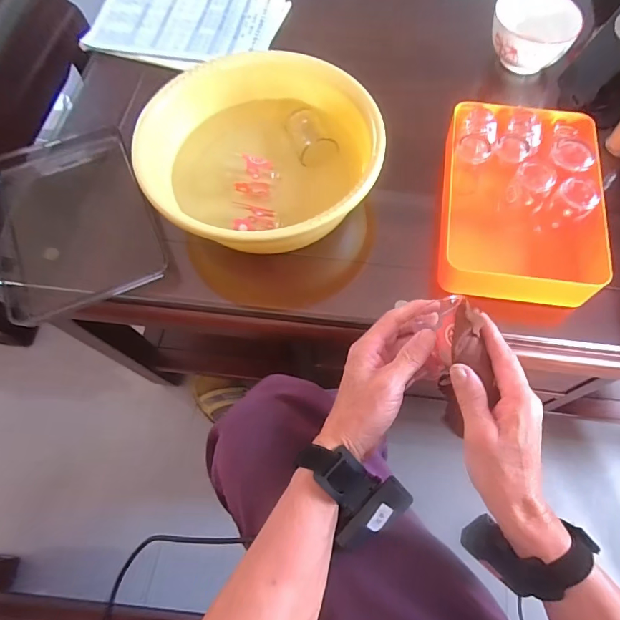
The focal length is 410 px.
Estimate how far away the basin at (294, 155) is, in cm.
53.0
